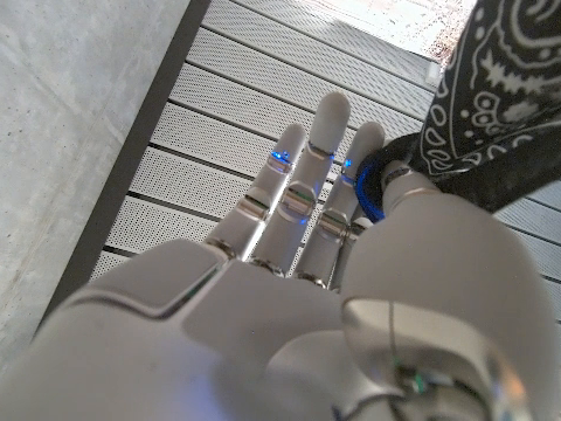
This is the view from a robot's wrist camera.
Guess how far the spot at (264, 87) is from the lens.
Estimated at 1.257m.
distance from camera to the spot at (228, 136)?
I'd say 1.179m.
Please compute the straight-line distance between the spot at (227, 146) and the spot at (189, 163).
It comes to 0.164m.
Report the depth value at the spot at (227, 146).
Roughly 1.167m.
